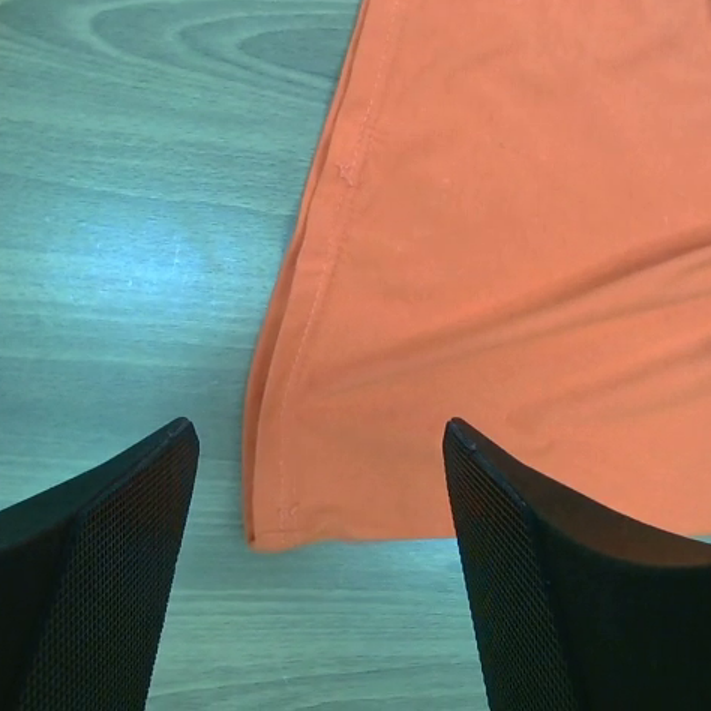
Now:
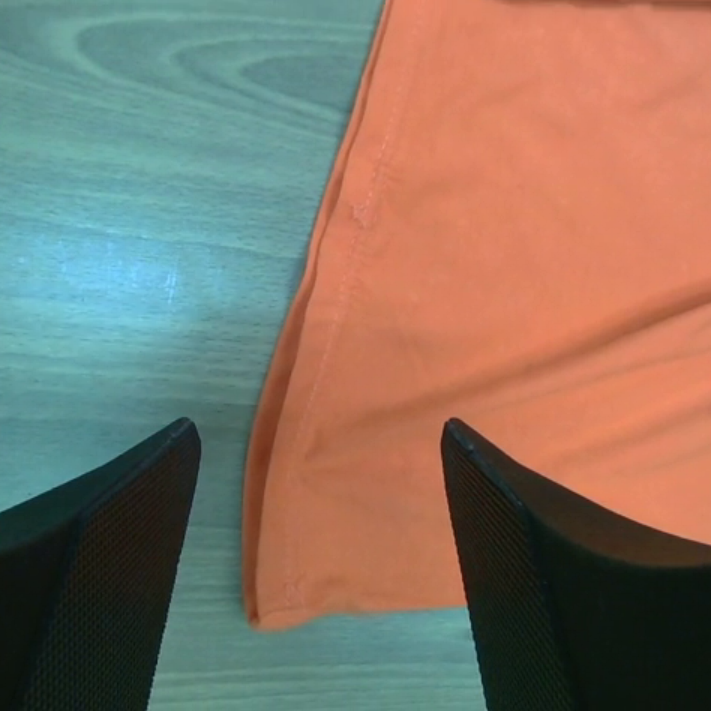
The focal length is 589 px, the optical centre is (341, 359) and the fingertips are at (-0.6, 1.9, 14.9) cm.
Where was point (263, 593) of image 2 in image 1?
[258, 516]
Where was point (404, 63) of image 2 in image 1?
[387, 33]
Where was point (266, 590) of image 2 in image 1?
[261, 513]
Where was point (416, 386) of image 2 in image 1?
[401, 331]
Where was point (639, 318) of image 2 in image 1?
[621, 268]
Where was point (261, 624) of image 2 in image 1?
[257, 544]
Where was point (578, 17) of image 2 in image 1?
out of view
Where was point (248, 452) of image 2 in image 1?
[246, 392]
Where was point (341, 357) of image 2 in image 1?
[330, 306]
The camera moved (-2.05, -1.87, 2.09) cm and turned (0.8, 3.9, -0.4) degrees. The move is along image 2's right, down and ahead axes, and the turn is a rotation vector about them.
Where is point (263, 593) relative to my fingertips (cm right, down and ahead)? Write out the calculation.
In image 1: (258, 516)
Lens distortion: small
With the camera's turn undone = (258, 516) rotated by (-0.8, -3.9, 0.4) degrees = (215, 526)
Parallax in y = 526 - 593 = -67 px
Pixels from centre = 526 - 359 = 167 px
Depth = (focal length * move down - pixels from centre * move ahead) / parallax = (589 * (-1.87) - 167 * 2.09) / (-67) = (-1101.43 - 349.03) / (-67) = -1450.46 / (-67) = 21.6 cm
Right of the camera = (x - centre x) * depth / focal length = (263 - 341) * 21.6 / 589 = -2.9 cm
Down from the camera = (y - centre y) * depth / focal length = (593 - 359) * 21.6 / 589 = 8.6 cm
Offset = (right, down, depth) - fingertips = (-2.9, 8.6, 21.6) - (-0.6, 1.9, 14.9) = (-2.3, 6.7, 6.7) cm
Would closing now pinch that exact spot? no
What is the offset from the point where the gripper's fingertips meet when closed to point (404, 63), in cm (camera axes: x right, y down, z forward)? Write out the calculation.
In image 1: (387, 33)
Lens distortion: small
With the camera's turn undone = (387, 33) rotated by (-0.8, -3.9, 0.4) degrees = (349, 45)
Parallax in x = 349 - 404 = -55 px
Pixels from centre = 349 - 341 = 8 px
Depth = (focal length * move right - pixels from centre * move ahead) / parallax = (589 * (-2.05) - 8 * 2.09) / (-55) = (-1207.45 - 16.72) / (-55) = -1224.17 / (-55) = 22.3 cm
Right of the camera = (x - centre x) * depth / focal length = (404 - 341) * 22.3 / 589 = 2.4 cm
Down from the camera = (y - centre y) * depth / focal length = (63 - 359) * 22.3 / 589 = -11.2 cm
Offset = (right, down, depth) - fingertips = (2.4, -11.2, 22.3) - (-0.6, 1.9, 14.9) = (3.0, -13.1, 7.4) cm
Would closing now pinch that exact spot? no
